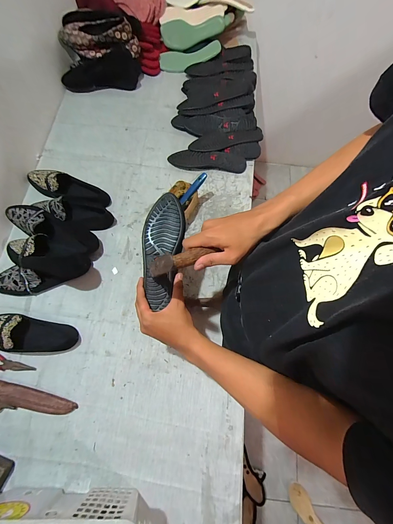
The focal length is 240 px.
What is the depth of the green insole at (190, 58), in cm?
88.2
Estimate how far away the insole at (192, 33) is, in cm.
89.0
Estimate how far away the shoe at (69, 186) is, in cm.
69.1
